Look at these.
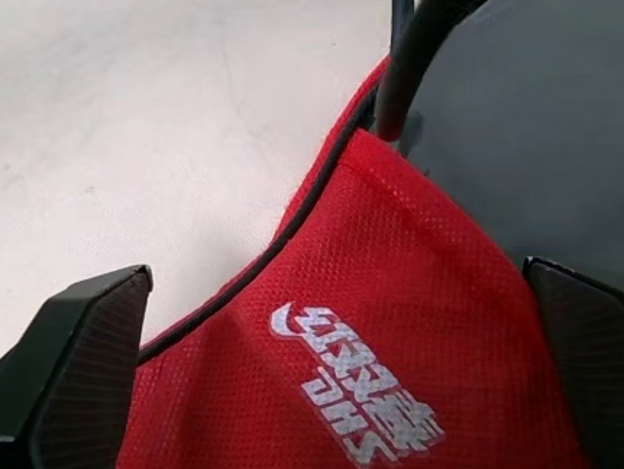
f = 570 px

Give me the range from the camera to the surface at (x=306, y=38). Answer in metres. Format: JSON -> {"estimate_m": 0.184}
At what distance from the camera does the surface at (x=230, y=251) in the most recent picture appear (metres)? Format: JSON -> {"estimate_m": 0.147}
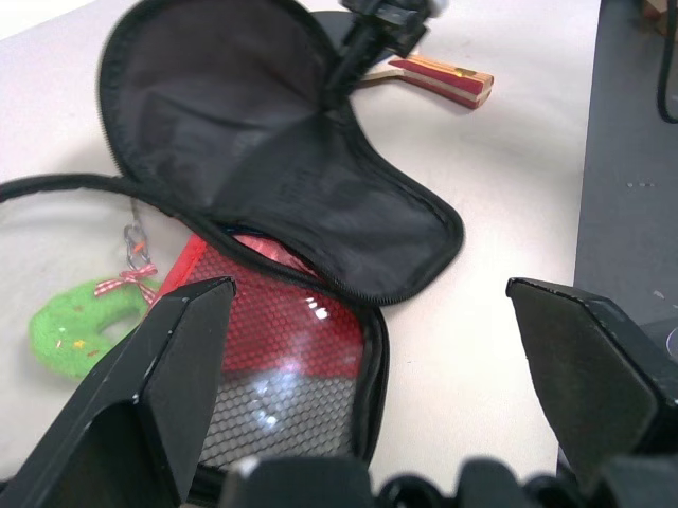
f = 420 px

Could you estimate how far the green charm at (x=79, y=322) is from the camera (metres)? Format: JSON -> {"estimate_m": 0.219}
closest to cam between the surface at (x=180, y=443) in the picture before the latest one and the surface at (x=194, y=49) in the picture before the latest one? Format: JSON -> {"estimate": "surface at (x=180, y=443) in the picture before the latest one"}
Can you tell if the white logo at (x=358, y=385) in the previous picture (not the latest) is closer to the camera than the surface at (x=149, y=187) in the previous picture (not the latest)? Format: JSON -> {"estimate": true}
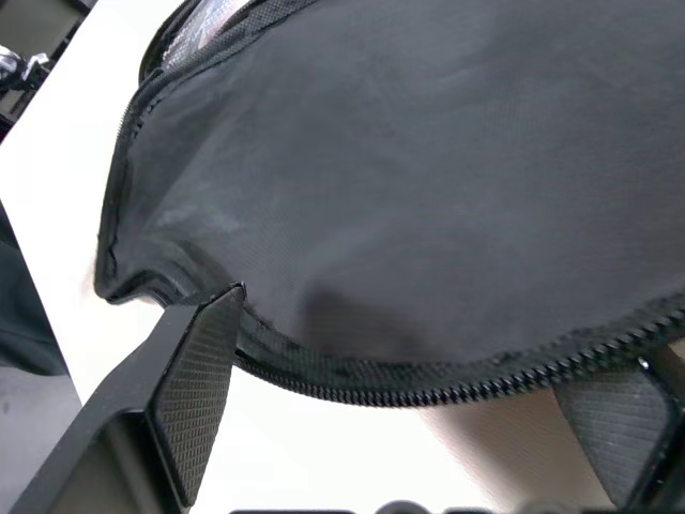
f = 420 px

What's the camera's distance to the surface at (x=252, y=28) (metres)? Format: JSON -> {"estimate_m": 0.191}
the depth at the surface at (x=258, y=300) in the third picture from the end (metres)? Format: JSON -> {"estimate_m": 0.115}
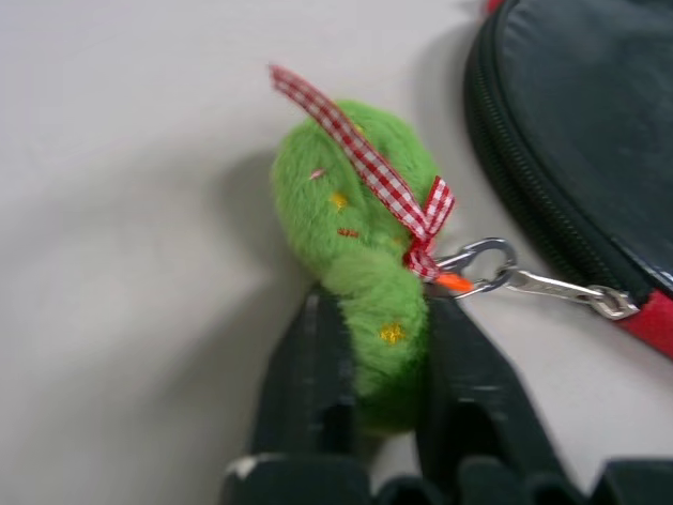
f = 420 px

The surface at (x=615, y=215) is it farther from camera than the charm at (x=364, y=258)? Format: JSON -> {"estimate": true}
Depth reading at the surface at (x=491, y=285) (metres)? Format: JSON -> {"estimate_m": 0.111}
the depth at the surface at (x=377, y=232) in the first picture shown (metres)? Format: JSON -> {"estimate_m": 0.117}
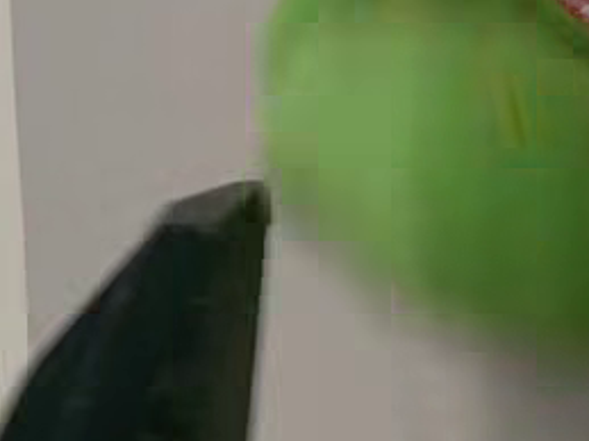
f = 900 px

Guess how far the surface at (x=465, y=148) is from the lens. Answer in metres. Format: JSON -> {"estimate_m": 0.089}
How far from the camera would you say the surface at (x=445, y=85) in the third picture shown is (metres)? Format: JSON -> {"estimate_m": 0.123}
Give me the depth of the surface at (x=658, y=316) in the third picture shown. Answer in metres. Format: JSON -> {"estimate_m": 0.071}
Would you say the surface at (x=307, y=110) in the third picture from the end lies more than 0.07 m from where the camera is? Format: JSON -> {"estimate": true}
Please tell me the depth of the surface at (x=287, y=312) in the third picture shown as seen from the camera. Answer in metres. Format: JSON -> {"estimate_m": 0.120}
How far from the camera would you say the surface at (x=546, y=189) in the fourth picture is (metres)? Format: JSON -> {"estimate_m": 0.115}
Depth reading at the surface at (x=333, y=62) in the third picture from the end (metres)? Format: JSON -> {"estimate_m": 0.154}
